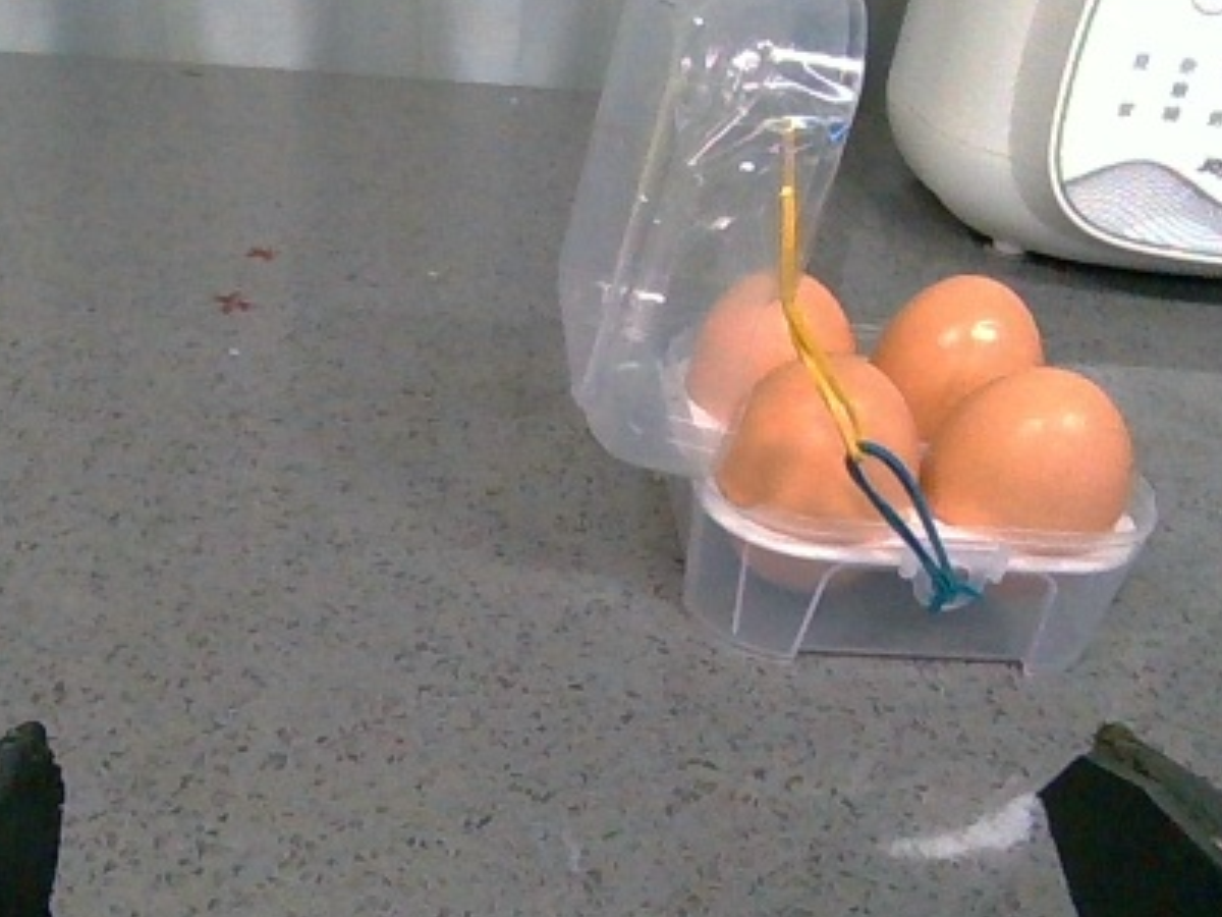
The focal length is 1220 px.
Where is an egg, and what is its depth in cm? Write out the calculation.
Location: (1031, 450)
Opposite edges: (1026, 534), (1034, 369)
Size in pixels = √((1034 − 1026)² + (534 − 369)²) = 165 px
Physical size ≈ 3.6 cm
Depth = focal length × physical size / size in pixels = 1220 × 3.6 / 165 = 26.6 cm
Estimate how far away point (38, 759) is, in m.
0.095
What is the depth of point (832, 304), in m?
0.290
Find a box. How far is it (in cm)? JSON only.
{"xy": [817, 606], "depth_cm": 26.2}
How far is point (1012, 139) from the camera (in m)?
0.458
